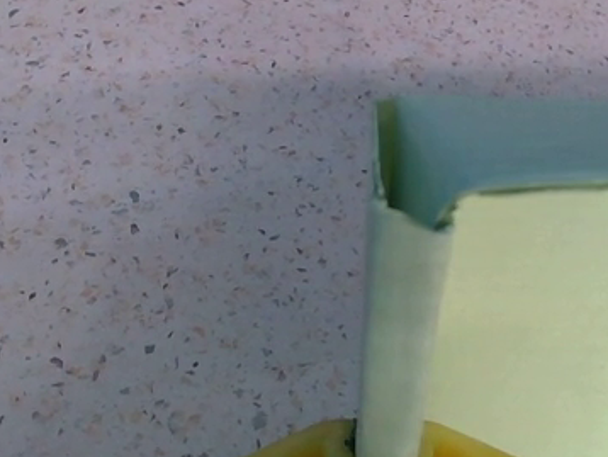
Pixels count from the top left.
[request] Need the closer of point [491, 150] and point [574, 26] to the camera.
(A) point [574, 26]
(B) point [491, 150]
[reply] B
[request] In this image, which is closer: the thin upright wall at [401, 320] or point [294, 282]?
(A) the thin upright wall at [401, 320]
(B) point [294, 282]
[reply] A
[request] How far is it from the thin upright wall at [401, 320] over to point [491, 150]?
(A) 2.1 centimetres
(B) 3.2 centimetres
[reply] A
[request] how far apart point [574, 26] and point [75, 39]
(A) 20.6 centimetres
(B) 39.0 centimetres
(C) 73.9 centimetres
[reply] A
[request] How far is point [157, 350] away from point [556, 22]?
(A) 7.1 centimetres
(B) 12.3 centimetres
(C) 21.3 centimetres
[reply] C
[request] Can you tell how much farther the camera is from point [556, 22] than from point [33, 418]?
(A) 8.7 centimetres
(B) 13.6 centimetres
(C) 5.6 centimetres
[reply] A
[request] Report the depth value at point [157, 350].
(A) 20.2 centimetres
(B) 13.9 centimetres
[reply] A
[request] Tell me the distance from the viewpoint to point [75, 39].
(A) 3.4 centimetres
(B) 6.6 centimetres
(C) 25.1 centimetres
(D) 12.9 centimetres
[reply] C
